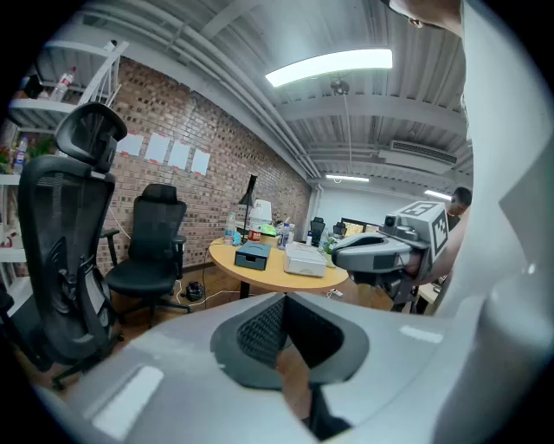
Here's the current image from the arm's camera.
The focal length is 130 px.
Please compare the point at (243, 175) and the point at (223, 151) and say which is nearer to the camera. point at (223, 151)
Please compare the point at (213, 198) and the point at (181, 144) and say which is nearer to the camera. point at (181, 144)
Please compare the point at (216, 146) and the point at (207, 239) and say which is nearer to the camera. point at (216, 146)
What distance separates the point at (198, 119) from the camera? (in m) 1.30
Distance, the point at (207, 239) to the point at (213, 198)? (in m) 0.70
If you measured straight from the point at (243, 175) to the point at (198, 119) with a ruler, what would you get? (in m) 1.31
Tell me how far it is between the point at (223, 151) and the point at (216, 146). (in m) 0.16
